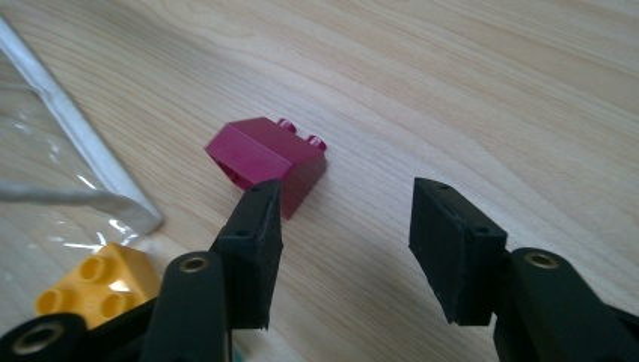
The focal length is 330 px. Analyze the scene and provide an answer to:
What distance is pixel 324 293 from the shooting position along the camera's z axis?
12.3 cm

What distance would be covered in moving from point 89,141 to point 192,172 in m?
0.06

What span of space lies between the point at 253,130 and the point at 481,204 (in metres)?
0.09

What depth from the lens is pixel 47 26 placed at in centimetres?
19.7

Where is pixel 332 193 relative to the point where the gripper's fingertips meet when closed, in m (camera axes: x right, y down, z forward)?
(-0.003, -0.001, 0.025)

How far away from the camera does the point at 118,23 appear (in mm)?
192

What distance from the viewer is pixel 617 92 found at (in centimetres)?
14.3

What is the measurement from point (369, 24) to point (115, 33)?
0.480 ft

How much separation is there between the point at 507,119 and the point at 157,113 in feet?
0.54

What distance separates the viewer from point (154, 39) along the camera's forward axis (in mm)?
184

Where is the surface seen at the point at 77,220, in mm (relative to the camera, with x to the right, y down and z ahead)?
(-107, 18, 144)

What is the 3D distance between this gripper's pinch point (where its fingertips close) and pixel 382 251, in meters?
0.03

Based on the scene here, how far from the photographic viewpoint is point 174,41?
0.18 metres

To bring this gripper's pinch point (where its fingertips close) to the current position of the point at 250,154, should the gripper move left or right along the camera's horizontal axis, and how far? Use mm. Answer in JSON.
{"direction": "left", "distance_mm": 30}

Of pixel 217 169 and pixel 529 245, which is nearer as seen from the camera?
pixel 529 245

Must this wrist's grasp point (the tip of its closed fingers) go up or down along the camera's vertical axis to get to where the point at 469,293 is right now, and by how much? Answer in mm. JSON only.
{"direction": "down", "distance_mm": 19}

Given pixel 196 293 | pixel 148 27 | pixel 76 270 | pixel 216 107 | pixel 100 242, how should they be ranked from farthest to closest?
pixel 148 27 → pixel 216 107 → pixel 100 242 → pixel 76 270 → pixel 196 293

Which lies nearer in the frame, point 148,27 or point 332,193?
point 332,193

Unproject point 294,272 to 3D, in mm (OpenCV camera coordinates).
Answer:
(-9, 35, 127)

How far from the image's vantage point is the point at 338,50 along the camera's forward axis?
0.549ft

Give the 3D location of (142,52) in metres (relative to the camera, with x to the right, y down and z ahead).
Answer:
(-0.098, -0.072, 0.181)

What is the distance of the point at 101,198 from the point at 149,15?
5.26 inches

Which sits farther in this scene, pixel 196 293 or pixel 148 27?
pixel 148 27

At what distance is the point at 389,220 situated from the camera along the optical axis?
5.16 inches

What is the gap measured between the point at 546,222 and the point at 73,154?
21.1 centimetres

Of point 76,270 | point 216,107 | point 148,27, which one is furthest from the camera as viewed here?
point 148,27

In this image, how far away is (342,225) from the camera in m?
0.13
